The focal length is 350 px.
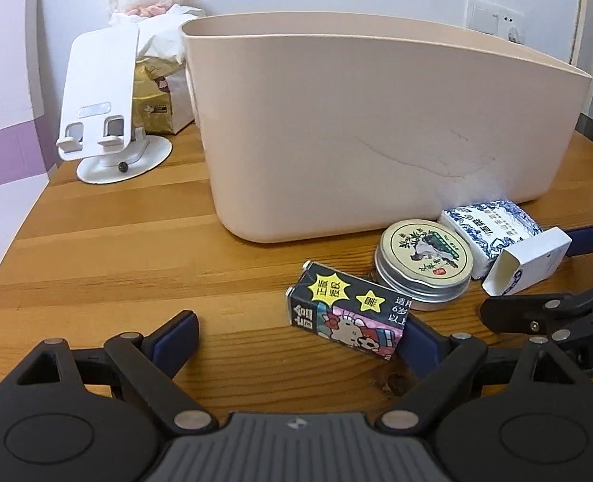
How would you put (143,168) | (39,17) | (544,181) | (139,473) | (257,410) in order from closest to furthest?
(139,473) < (257,410) < (544,181) < (143,168) < (39,17)

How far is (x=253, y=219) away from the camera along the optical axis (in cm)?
18.2

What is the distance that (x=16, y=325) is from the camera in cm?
15.1

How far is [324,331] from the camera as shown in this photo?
15.2 centimetres

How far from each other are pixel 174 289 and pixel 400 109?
0.14 meters

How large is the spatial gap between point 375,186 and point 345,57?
71mm

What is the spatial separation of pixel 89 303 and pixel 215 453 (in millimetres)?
154

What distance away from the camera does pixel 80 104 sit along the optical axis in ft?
0.75

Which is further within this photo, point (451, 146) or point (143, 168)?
point (143, 168)

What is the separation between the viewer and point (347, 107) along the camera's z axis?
0.467ft

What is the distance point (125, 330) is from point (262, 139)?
0.369ft

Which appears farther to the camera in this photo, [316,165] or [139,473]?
[316,165]

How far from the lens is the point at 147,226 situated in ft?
0.73

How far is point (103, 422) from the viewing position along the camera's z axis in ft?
0.18

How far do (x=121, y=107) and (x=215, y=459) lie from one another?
0.26 metres

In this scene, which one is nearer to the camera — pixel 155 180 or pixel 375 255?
pixel 375 255

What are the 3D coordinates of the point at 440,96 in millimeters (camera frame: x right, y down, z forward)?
(67, -67, 145)

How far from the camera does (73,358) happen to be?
0.08 metres

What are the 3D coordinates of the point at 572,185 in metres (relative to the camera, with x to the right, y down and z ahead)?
(0.283, -0.055, 0.279)

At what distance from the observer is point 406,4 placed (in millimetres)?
513

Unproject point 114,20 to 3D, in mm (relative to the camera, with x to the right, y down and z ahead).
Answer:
(-245, -294, 360)

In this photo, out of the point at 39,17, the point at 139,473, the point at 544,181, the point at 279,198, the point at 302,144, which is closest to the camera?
the point at 139,473
